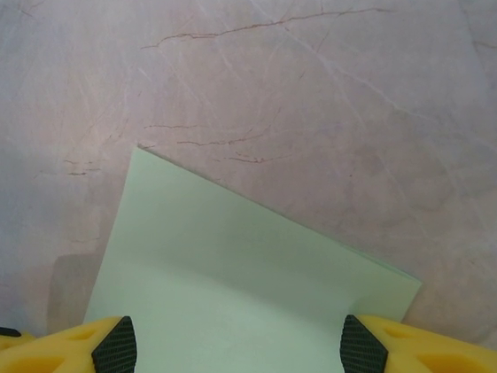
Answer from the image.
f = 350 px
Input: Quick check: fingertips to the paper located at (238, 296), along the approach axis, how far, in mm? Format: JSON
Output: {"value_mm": 16}
